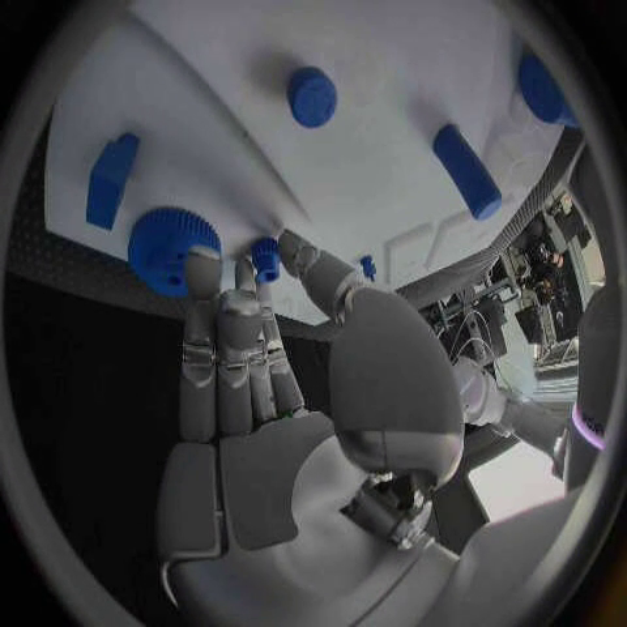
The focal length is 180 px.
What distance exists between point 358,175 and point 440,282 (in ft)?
1.376

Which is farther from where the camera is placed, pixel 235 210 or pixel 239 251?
pixel 239 251

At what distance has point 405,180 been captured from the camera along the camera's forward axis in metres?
0.088

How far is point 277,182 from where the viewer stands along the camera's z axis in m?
0.082

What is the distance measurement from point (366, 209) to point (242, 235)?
0.282 ft

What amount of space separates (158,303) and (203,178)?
0.452ft

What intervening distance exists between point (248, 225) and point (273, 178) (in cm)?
3.2

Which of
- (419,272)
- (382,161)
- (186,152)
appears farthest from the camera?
(419,272)

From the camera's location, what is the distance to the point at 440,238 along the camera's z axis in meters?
0.159

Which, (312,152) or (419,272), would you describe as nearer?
(312,152)

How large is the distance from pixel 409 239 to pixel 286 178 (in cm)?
13.3

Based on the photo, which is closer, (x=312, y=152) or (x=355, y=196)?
(x=312, y=152)

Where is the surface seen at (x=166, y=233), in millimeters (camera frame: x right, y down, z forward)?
(-73, -33, 70)

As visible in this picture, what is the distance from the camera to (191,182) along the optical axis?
65mm

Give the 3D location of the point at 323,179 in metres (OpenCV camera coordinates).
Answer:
(0.008, -0.054, 0.079)

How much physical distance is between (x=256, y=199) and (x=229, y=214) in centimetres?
1.8

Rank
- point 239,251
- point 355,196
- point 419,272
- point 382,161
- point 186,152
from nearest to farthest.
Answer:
point 186,152 → point 382,161 → point 355,196 → point 239,251 → point 419,272

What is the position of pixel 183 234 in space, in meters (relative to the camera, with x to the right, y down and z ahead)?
(-0.065, -0.033, 0.074)

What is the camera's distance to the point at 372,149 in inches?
2.65

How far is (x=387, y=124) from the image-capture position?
5.6cm

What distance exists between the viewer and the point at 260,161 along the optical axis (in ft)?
0.228

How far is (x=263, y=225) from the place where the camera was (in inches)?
4.18

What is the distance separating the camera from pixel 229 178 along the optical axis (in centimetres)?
7.2
